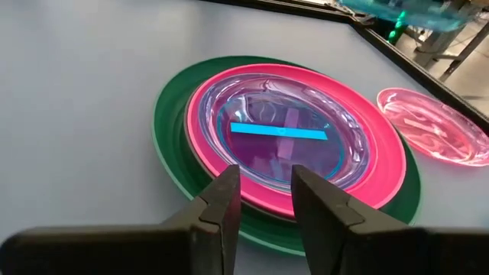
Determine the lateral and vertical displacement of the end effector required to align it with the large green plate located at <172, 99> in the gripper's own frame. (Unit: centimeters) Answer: 7.8 cm to the left and 0.9 cm up should do it.
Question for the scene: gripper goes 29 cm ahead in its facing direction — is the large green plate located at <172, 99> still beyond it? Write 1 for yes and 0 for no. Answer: 0
